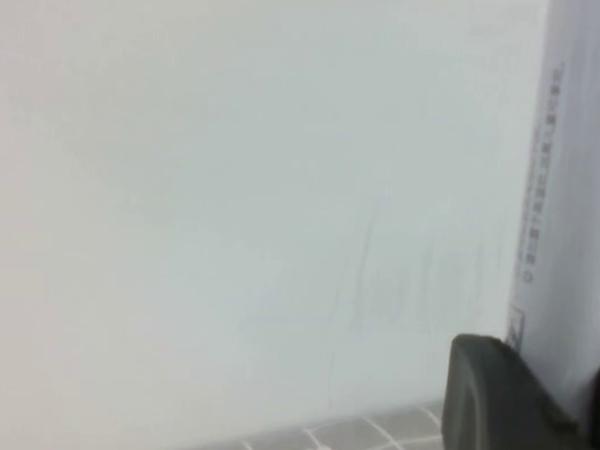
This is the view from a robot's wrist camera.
Is the spot at column 255, row 156 in excess of 300 mm from the lens? -> Yes
What's the z-distance of the spot at column 190, row 181 from the camera? -> 397 mm
is the spot at column 10, row 432 closer than 200 mm to the camera -> No
The spot at column 354, row 408 or the spot at column 38, row 405: which one is nearer the camera? -> The spot at column 38, row 405
camera to the spot at column 88, row 419 distance pls -> 419 mm
Please give distance of the spot at column 190, row 181 from the spot at column 255, row 156. -> 42 mm
Find the distance between the spot at column 103, row 304 and the camera. -> 398 mm
Compute the norm of the vector from the spot at column 10, row 432 to the spot at column 354, row 408. -> 231 mm
